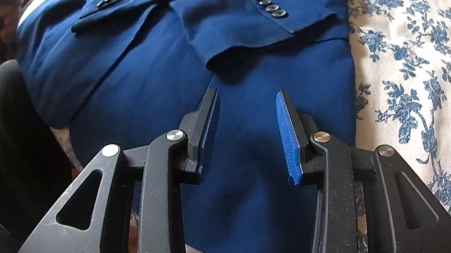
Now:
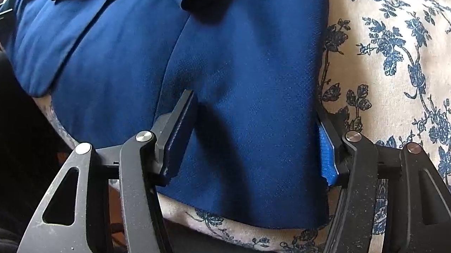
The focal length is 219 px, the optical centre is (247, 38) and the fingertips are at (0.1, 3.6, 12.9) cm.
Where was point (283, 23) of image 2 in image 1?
[309, 91]
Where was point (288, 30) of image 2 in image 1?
[313, 99]
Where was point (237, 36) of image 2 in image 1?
[261, 104]
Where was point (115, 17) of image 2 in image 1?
[138, 66]
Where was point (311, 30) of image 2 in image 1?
[333, 101]
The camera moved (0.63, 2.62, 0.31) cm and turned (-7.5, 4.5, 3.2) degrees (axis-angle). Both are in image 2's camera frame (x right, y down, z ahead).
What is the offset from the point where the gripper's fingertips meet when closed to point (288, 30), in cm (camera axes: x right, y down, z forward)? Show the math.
Match in image 1: (313, 99)
Lens distortion: too large to triangulate
Depth by eye: about 13.9 cm
Right of the camera = (x - centre x) * depth / focal length = (288 - 247) * 13.9 / 219 = 2.6 cm
Down from the camera = (y - centre y) * depth / focal length = (30 - 38) * 13.9 / 219 = -0.5 cm
From the fingertips = (right, down, depth) - fingertips = (2.6, -0.5, 13.9) - (0.1, 3.6, 12.9) = (2.5, -4.1, 1.0) cm
Between the fingers? no
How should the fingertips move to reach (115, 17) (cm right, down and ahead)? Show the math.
Match in image 1: (138, 66)
Lens distortion: too large to triangulate
Depth by eye: about 16.5 cm
Right of the camera: about -11.4 cm
Down from the camera: about -1.9 cm
From the fingertips = (right, down, depth) - fingertips = (-11.4, -1.9, 16.5) - (0.1, 3.6, 12.9) = (-11.5, -5.5, 3.6) cm
Between the fingers? no
